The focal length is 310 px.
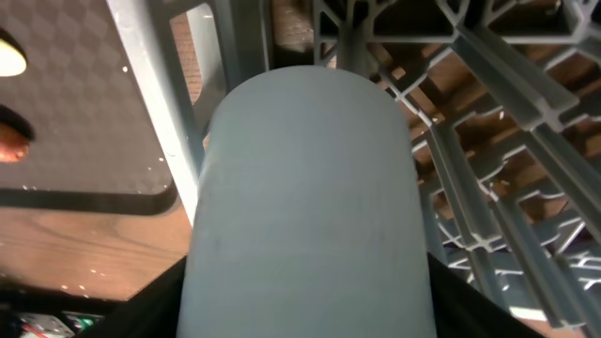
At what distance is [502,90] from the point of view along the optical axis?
3.78 inches

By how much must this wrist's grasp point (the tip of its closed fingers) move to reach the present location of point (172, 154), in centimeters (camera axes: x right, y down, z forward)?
(-4.0, -3.9, 0.3)

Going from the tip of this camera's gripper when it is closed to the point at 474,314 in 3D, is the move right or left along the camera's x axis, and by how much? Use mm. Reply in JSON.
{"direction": "right", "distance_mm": 38}

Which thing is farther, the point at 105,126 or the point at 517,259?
the point at 105,126

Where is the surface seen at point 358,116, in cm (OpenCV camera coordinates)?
(1.7, -1.4, 8.3)

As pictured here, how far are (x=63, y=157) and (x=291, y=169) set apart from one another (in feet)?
0.850

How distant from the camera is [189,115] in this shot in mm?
95

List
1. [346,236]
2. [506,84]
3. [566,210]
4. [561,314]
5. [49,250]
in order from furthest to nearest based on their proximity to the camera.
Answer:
[49,250] → [566,210] → [561,314] → [506,84] → [346,236]

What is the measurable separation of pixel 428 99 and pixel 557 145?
0.220 ft

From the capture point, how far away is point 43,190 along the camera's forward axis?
279 millimetres

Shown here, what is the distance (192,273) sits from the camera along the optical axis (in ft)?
0.247

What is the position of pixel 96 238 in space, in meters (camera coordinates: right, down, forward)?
(-0.217, 0.077, 0.326)

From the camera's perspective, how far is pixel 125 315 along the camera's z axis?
6.9 centimetres

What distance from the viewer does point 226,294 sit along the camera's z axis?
6.6cm

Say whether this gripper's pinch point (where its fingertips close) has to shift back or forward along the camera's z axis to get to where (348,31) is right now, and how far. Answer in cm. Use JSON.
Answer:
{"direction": "forward", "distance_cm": 4.8}

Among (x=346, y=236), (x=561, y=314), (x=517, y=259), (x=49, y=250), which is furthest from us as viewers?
(x=49, y=250)

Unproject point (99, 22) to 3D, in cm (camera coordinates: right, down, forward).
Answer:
(-11.4, -8.4, 17.3)

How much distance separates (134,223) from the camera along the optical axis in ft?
0.972

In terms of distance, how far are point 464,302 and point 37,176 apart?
13.28 inches

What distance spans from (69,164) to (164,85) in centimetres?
23.0

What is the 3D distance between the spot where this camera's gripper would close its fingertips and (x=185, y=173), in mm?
51

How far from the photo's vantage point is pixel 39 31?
0.182m

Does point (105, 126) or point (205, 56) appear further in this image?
point (105, 126)

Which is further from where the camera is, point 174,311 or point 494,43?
point 494,43

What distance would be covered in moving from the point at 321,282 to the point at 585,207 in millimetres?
136

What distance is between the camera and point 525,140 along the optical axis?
0.168 metres

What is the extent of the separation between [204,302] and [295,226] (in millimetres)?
27
